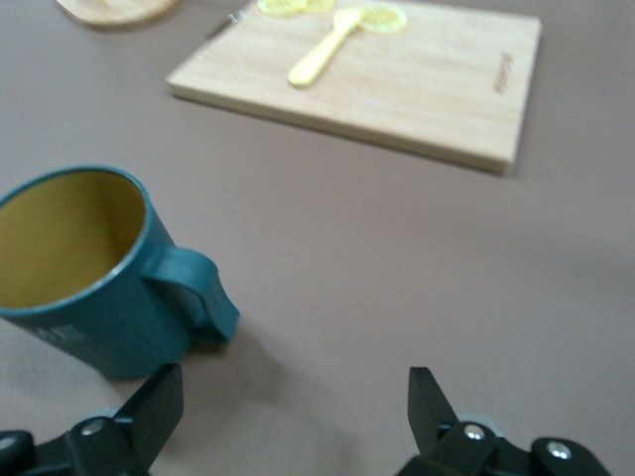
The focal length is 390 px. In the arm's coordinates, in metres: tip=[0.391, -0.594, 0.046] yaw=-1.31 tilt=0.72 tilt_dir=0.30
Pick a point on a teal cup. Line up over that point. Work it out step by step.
Teal cup: pixel (61, 253)
Where the gripper would land: (306, 415)
Gap right in the image ≈ -0.133 m
Gap up in the image ≈ 0.075 m
Image right, in the arm's axes = (cos(yaw), sin(yaw)) = (cos(-1.31), sin(-1.31)) = (0.258, -0.966)
Image up, in the arm's axes = (-sin(yaw), cos(yaw)) = (0.966, 0.258)
Move = gap right · image right + gap up · image up = -0.133 · (0.258, -0.966) + 0.075 · (0.966, 0.258) = (0.038, 0.148) m
Goal = tip + move = (0.391, -0.594) + (0.038, 0.148) = (0.429, -0.446) m
Distance to move = √(0.038² + 0.148²) = 0.153 m
Lined up already (within 0.02 m)? 0.153 ≥ 0.02, so no
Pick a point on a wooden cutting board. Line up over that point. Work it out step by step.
Wooden cutting board: pixel (438, 89)
Where the gripper would land: (306, 415)
Gap right in the image ≈ 0.120 m
Gap up in the image ≈ 0.273 m
Image right, in the arm's axes = (cos(yaw), sin(yaw)) = (cos(-1.31), sin(-1.31)) = (0.258, -0.966)
Image up, in the arm's axes = (-sin(yaw), cos(yaw)) = (0.966, 0.258)
Move = gap right · image right + gap up · image up = 0.120 · (0.258, -0.966) + 0.273 · (0.966, 0.258) = (0.295, -0.045) m
Goal = tip + move = (0.391, -0.594) + (0.295, -0.045) = (0.686, -0.639) m
Distance to move = √(0.295² + (-0.045)²) = 0.298 m
Lined up already (within 0.02 m)? 0.298 ≥ 0.02, so no
